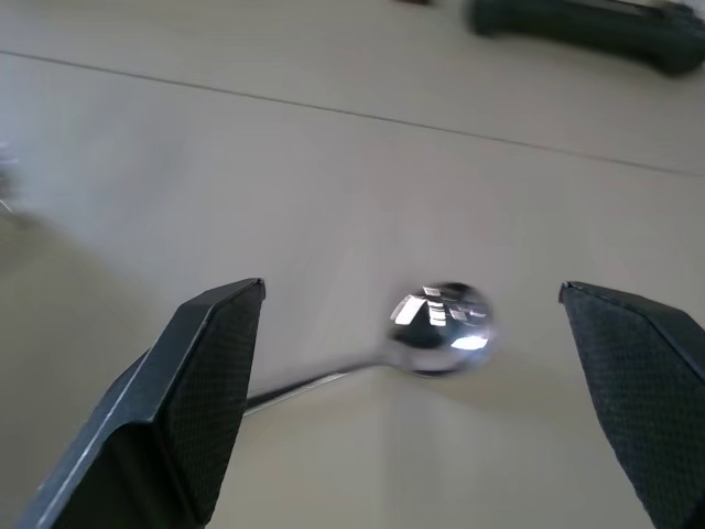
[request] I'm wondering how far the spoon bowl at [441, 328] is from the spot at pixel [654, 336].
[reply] 129mm
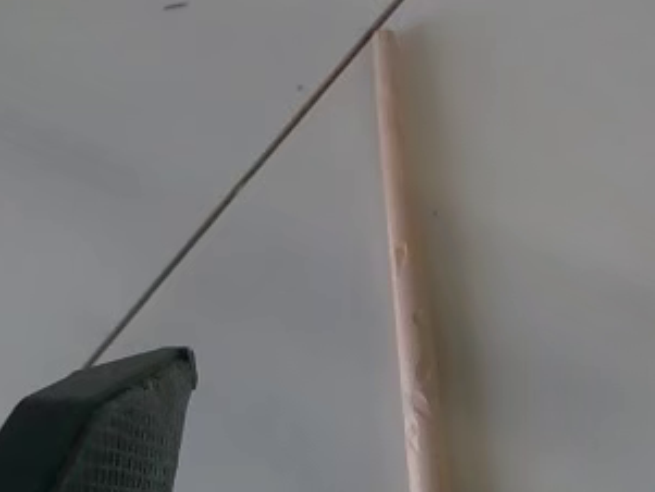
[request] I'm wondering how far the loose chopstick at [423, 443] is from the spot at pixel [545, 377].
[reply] 23mm
